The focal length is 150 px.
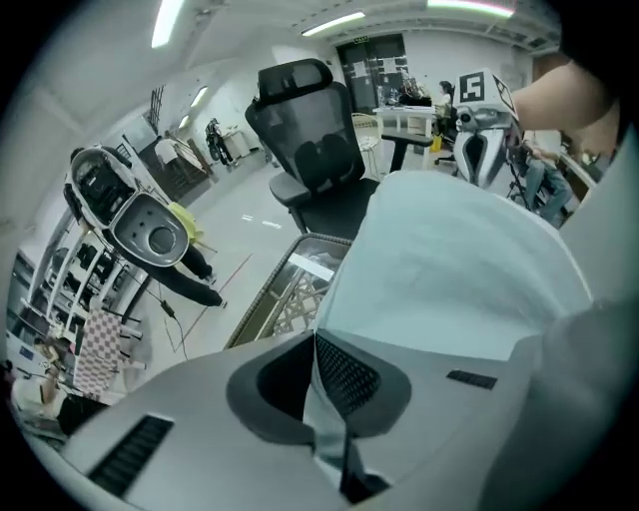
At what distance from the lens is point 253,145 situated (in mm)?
3576

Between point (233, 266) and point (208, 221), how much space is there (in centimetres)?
146.8

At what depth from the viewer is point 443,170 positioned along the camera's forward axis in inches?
57.43

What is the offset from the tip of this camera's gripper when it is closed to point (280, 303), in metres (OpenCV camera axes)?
(-0.079, 0.044, 0.179)

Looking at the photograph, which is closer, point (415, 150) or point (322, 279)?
point (322, 279)

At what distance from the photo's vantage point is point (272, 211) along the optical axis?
178.7 centimetres

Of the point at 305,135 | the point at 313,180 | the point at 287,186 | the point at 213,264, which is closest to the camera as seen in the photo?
the point at 287,186

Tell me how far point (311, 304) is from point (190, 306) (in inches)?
64.47

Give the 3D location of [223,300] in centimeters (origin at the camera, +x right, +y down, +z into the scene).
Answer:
(-80.5, 39.6, 116.1)

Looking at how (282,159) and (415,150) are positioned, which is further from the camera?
(415,150)

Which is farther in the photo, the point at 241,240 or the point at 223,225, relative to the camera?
the point at 223,225

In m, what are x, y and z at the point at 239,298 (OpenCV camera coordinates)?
(-0.634, 0.360, 1.143)

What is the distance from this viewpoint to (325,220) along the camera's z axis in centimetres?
71.2

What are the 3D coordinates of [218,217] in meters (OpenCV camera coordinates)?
(-1.592, -0.631, 2.167)

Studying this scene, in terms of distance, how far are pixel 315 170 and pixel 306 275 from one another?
62.9 centimetres

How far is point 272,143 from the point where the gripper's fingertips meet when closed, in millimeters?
758

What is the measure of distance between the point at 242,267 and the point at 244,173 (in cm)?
290.8

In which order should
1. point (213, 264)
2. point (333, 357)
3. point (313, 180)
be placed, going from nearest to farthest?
point (333, 357) → point (313, 180) → point (213, 264)

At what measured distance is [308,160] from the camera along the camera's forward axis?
0.67m

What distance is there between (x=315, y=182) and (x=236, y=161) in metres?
4.54

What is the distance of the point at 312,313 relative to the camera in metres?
0.26

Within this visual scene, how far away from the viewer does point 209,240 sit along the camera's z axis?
182.6 centimetres

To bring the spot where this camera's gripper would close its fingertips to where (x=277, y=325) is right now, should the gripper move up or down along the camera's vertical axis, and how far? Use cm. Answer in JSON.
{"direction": "down", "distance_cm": 7.9}

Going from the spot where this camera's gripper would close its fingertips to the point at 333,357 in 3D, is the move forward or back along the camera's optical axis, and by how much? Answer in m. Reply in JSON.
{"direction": "back", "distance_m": 0.027}

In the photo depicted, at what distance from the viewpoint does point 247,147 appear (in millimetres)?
3560

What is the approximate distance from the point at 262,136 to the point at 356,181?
1.913 feet

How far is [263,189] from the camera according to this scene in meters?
2.28
